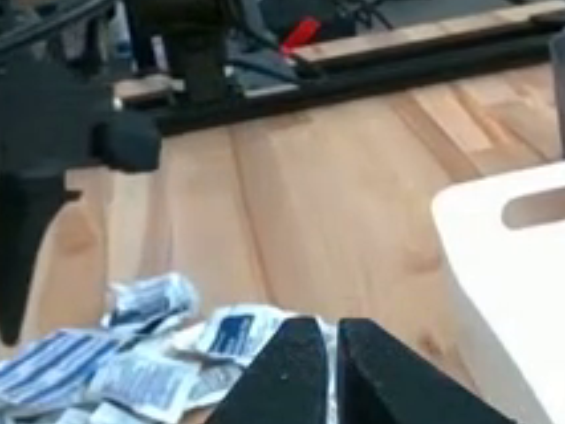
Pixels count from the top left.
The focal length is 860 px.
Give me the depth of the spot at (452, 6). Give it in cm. 352.4 centimetres
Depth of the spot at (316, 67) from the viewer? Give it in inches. 31.9 inches
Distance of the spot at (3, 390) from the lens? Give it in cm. 44.3 centimetres
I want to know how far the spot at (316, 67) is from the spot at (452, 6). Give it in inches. 113.2 inches
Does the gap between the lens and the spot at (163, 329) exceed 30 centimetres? Yes
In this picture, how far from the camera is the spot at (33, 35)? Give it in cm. 32.3 centimetres
